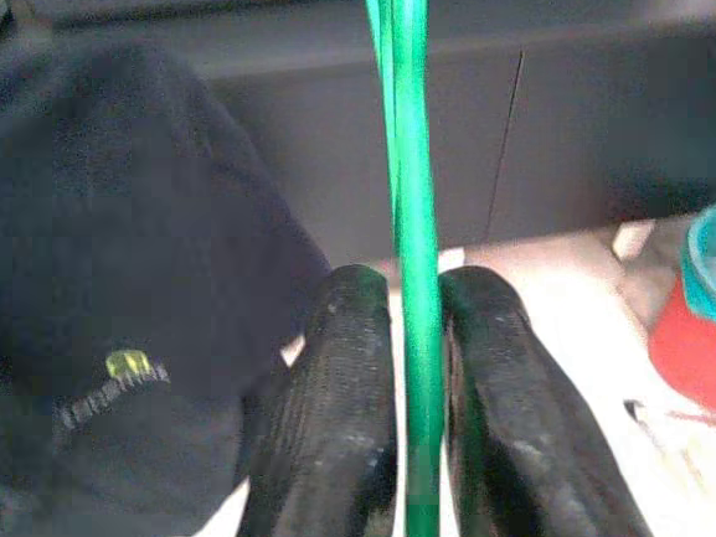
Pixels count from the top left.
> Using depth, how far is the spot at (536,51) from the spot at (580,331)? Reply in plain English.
I'd say 58.9 cm.
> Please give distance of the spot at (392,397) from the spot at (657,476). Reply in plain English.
About 91.6 cm.
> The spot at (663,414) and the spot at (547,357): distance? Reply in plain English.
Straight line: 95.3 cm.
